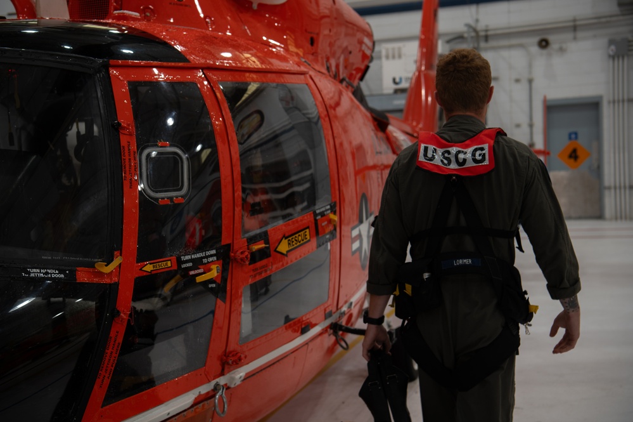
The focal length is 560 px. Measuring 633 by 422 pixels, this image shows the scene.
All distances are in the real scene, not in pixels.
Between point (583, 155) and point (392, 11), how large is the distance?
6.00m

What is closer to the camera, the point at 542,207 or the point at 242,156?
the point at 542,207

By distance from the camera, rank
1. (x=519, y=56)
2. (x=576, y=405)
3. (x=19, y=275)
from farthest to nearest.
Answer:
(x=519, y=56) > (x=576, y=405) > (x=19, y=275)

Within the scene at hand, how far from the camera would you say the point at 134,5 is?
2922 mm

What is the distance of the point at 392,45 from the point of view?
13.0 metres

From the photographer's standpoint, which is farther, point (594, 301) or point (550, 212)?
point (594, 301)

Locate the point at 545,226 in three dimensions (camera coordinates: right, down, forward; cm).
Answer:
(76, 5, 185)

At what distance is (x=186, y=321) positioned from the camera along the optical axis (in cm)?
202

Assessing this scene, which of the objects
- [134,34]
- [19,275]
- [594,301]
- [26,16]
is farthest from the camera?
[594,301]

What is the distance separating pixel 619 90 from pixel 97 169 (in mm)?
13948

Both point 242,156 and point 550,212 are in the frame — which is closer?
point 550,212

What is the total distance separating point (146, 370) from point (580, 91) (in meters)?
13.9

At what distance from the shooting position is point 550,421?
3.41 metres

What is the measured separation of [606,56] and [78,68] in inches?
550

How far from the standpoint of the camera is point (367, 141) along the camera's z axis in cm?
377

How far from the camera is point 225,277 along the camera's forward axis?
2133mm

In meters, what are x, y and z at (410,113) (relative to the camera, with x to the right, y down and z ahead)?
(1.14, -1.19, 6.75)

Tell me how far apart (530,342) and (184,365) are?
3.78 meters

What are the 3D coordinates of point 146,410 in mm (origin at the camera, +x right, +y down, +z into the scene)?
(-581, 678, 1894)

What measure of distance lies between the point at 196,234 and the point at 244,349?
0.56 metres

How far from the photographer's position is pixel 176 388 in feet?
6.56

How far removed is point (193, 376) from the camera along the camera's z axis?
6.77 feet

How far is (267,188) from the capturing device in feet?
7.81
